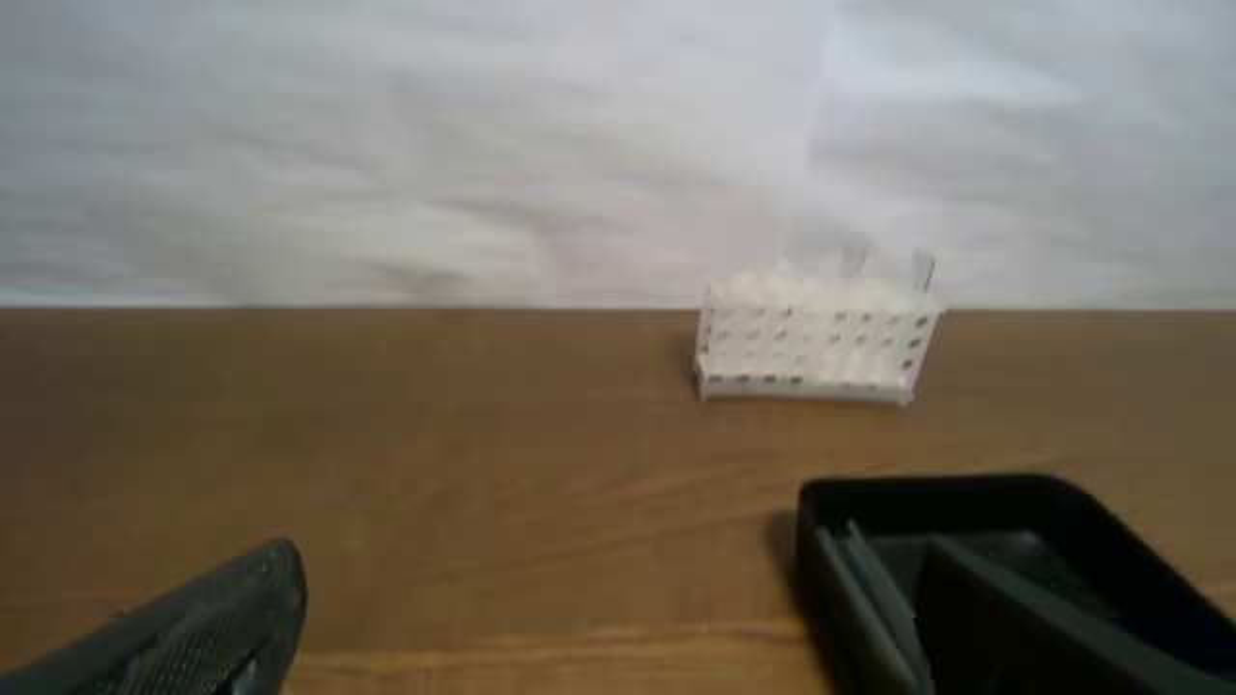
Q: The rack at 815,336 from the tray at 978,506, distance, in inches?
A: Roughly 6.6 in.
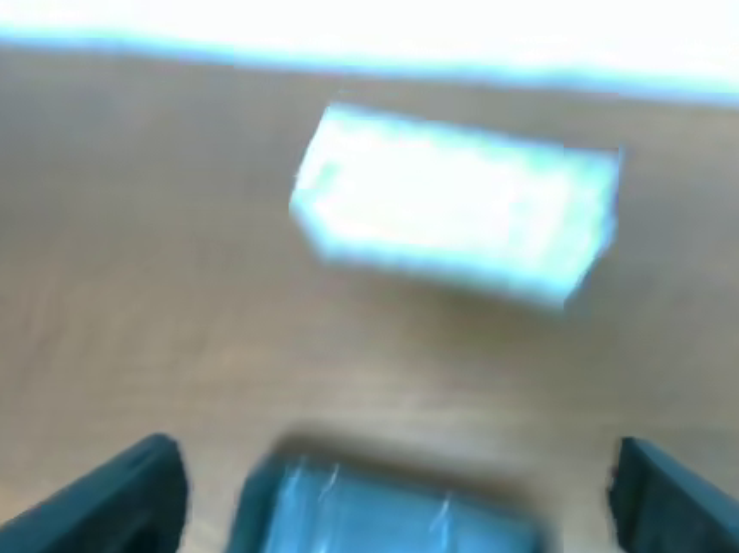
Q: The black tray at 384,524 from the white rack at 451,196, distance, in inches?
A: Roughly 8.1 in.
